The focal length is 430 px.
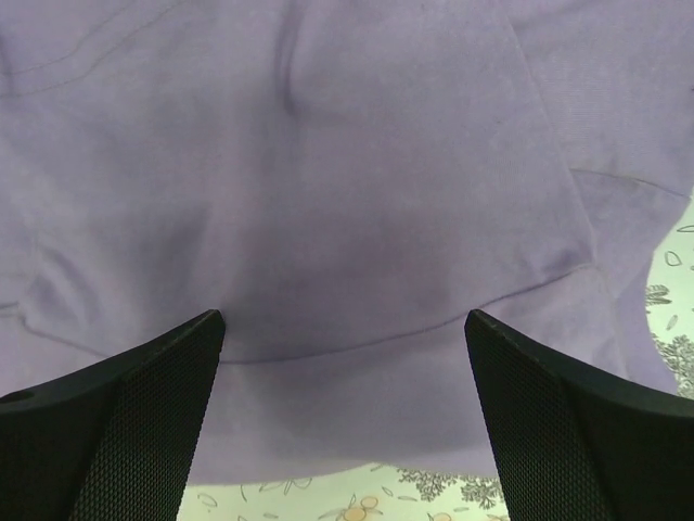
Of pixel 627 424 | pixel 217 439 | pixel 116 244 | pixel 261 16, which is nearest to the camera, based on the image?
pixel 627 424

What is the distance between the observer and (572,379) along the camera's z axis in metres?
0.086

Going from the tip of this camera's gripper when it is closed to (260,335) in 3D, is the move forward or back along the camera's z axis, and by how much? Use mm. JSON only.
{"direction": "forward", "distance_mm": 30}

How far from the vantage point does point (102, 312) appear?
0.173 meters

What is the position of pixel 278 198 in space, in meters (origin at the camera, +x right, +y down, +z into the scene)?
(-0.026, -0.026, 0.162)

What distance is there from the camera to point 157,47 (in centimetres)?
14.3

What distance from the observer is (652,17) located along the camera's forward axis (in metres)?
0.151

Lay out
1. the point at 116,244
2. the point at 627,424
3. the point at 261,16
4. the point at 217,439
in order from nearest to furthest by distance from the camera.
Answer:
the point at 627,424 → the point at 261,16 → the point at 116,244 → the point at 217,439

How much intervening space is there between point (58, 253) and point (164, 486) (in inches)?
4.27

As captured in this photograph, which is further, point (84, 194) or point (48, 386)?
point (84, 194)

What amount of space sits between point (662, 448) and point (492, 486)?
188mm

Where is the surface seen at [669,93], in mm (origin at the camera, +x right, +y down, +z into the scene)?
(122, -65, 160)

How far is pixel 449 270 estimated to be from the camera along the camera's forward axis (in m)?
0.176

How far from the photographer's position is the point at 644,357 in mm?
196

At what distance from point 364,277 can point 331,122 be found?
6.1cm

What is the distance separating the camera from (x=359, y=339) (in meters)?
0.181

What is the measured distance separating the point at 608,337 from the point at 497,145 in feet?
0.334

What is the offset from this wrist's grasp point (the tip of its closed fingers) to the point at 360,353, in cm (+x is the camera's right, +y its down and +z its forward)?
(0.7, 1.9, 3.5)

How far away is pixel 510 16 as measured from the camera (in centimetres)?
14.7

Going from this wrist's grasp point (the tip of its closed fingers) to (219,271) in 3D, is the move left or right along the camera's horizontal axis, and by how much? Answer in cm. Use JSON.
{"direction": "left", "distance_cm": 5.0}

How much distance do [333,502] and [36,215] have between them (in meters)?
0.185

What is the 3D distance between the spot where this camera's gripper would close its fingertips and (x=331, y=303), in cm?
2.7

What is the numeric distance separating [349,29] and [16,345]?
0.596ft

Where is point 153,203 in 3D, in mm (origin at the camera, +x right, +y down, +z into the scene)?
(-73, -23, 160)

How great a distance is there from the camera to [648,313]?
19.1cm

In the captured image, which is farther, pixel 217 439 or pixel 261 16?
pixel 217 439

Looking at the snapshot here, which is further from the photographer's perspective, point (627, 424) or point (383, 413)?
point (383, 413)
